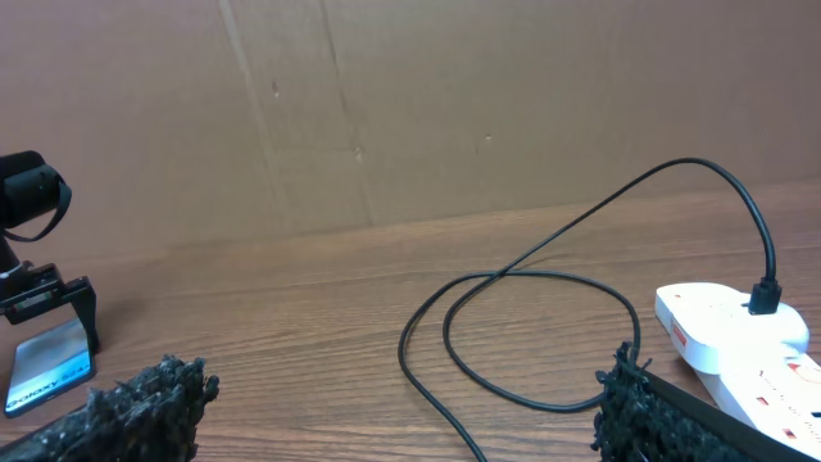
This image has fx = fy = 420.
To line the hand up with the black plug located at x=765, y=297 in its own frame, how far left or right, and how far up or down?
22.7 centimeters to the right, 7.7 centimeters down
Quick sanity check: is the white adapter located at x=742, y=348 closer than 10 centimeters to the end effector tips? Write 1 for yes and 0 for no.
0
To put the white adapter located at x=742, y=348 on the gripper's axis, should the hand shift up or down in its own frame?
down
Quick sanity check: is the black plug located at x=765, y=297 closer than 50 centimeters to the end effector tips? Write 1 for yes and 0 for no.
1
